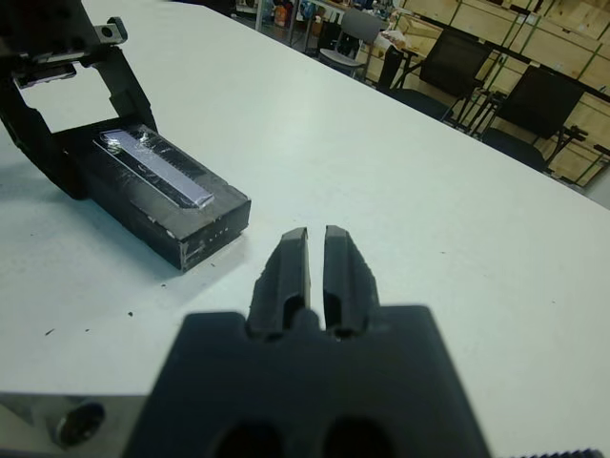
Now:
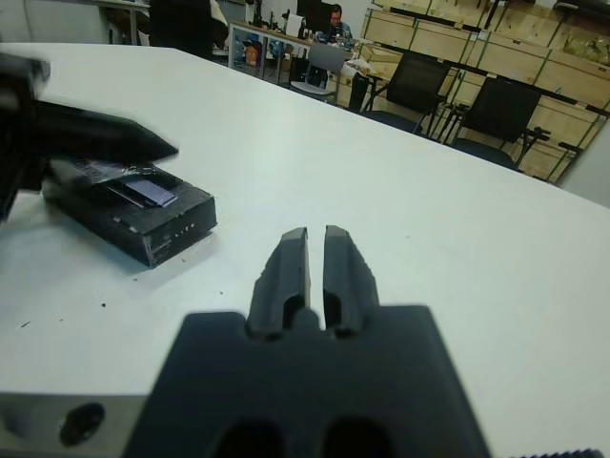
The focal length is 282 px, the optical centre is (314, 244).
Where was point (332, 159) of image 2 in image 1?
[366, 152]
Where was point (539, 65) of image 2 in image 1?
[587, 59]
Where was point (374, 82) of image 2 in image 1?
[408, 57]
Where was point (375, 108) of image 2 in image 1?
[406, 86]
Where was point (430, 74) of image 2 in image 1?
[469, 55]
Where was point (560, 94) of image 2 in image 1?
[604, 94]
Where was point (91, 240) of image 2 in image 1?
[118, 235]
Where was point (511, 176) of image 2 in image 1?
[551, 185]
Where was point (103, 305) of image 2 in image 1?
[130, 314]
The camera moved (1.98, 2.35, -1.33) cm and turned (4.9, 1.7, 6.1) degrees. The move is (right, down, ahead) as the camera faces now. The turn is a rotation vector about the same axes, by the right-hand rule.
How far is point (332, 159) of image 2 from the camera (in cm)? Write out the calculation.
Same point in image 1: (366, 152)
Lens distortion: small
With the camera's turn undone = (366, 152) rotated by (-4.9, -1.7, -6.1) degrees = (348, 174)
Disparity in x = 348 - 332 = 16 px
Pixels from centre = 348 - 314 = 34 px
Depth = (focal length · move right - pixels from centre · move ahead) / disparity = (282 · 1.98 - 34 · (-1.33)) / 16 = (558.36 - (-45.22)) / 16 = 603.58 / 16 = 37.7 cm
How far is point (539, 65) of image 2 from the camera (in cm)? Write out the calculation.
Same point in image 1: (587, 59)
Lens distortion: too large to triangulate
Depth by eye ≈ 200.4 cm
